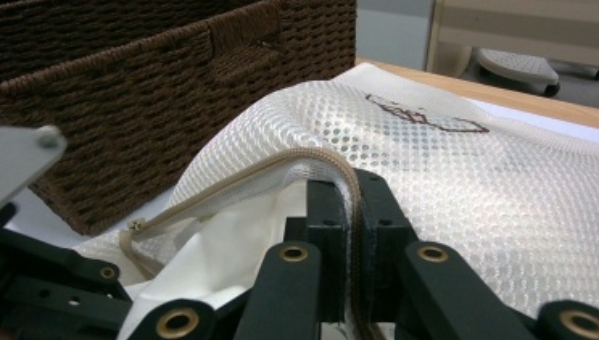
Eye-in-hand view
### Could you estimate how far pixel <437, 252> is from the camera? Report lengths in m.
Maybe 0.070 metres.

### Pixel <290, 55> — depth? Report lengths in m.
Close to 0.362 metres.

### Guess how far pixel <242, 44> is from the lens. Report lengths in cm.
The camera is 31.1 centimetres from pixel <242, 44>.

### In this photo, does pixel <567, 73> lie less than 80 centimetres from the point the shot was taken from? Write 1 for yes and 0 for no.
0

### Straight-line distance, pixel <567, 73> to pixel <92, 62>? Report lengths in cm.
Roughly 198.3 centimetres.

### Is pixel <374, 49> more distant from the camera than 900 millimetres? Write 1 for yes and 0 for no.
1

